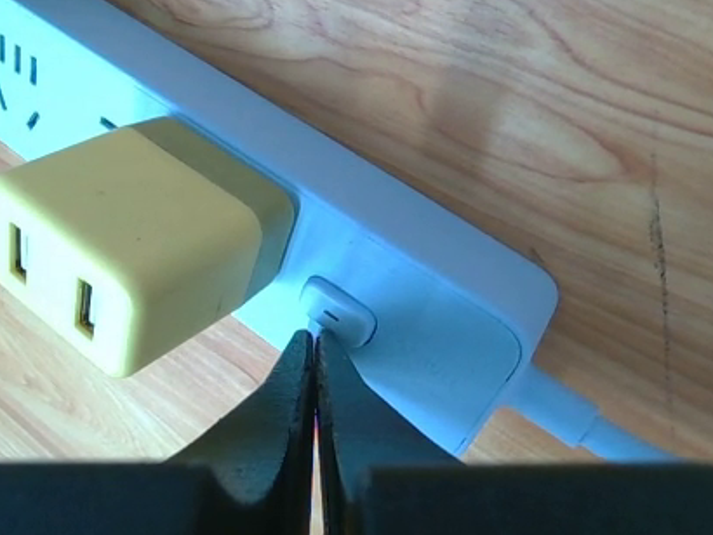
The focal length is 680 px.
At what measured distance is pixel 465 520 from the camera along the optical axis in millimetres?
32

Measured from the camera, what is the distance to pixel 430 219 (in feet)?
0.475

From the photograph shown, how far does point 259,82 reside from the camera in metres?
0.164

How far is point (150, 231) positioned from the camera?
115 mm

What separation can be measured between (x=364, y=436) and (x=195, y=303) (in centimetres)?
4.8

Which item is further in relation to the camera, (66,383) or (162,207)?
(66,383)

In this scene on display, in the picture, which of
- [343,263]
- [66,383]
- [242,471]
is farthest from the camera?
[66,383]

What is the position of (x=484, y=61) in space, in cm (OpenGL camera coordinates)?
(2.5, 4.1, -13.5)

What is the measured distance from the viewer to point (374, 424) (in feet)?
0.303

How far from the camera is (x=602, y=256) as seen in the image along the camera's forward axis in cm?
13.9

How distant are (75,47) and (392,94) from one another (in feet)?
0.244

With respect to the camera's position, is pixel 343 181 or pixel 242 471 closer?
pixel 242 471

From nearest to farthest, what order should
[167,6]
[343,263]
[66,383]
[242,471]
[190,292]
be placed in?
1. [242,471]
2. [190,292]
3. [343,263]
4. [167,6]
5. [66,383]

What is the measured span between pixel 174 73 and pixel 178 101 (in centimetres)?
1.4

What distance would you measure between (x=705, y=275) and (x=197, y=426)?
17.6 cm

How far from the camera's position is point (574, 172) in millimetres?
135

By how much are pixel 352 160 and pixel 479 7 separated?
0.139 ft

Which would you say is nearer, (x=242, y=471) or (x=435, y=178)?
(x=242, y=471)

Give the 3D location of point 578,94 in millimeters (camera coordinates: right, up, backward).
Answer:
(42, 33, -128)

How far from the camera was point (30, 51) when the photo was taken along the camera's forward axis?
0.530 ft

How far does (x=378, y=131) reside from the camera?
0.154 meters

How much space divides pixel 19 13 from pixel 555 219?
0.134 m

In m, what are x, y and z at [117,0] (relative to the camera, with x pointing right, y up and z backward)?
(-0.065, 0.072, -0.177)
